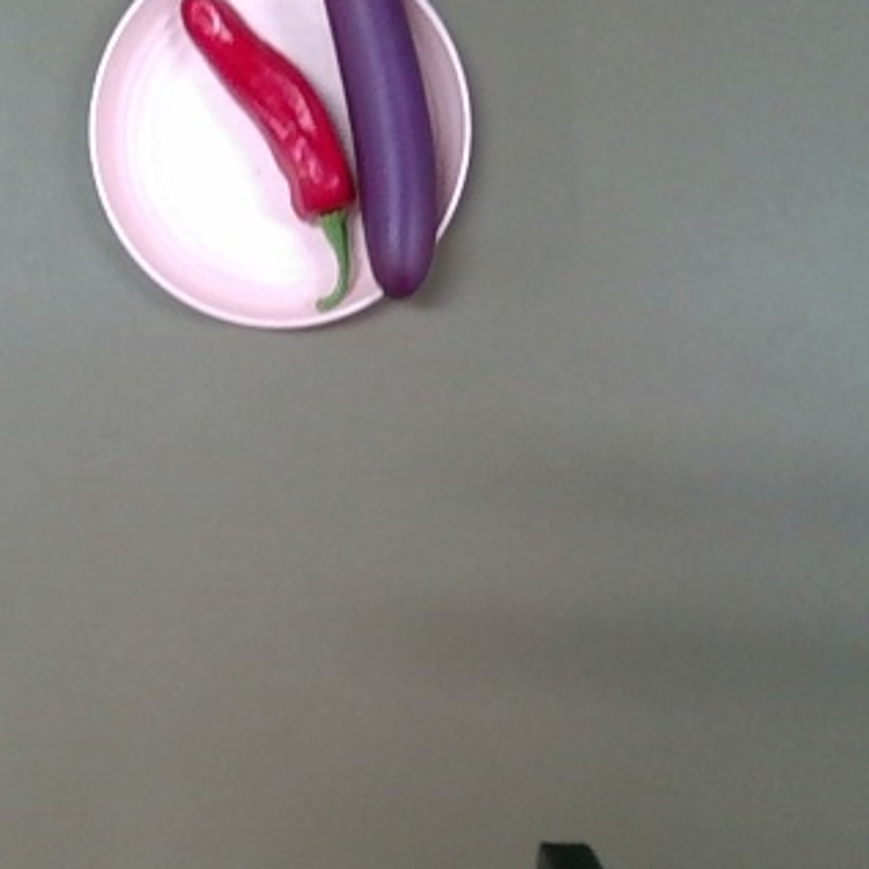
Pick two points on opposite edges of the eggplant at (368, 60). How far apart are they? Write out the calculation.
Actual size ≈ 3.7 cm
Endpoints: (340, 67), (415, 51)
Size in the image = √((415 - 340)² + (67 - 51)²) = 77 px
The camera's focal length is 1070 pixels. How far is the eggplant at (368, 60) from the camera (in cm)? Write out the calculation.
Distance from the camera = focal length × actual size / size in the image = 1070 × 3.7 / 77 = 51.4 cm
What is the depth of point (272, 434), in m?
0.596
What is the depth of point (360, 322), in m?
0.585
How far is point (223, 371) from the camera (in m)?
0.591
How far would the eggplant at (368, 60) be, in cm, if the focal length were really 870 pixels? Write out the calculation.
Distance from the camera = focal length × actual size / size in the image = 870 × 3.7 / 77 = 41.8 cm
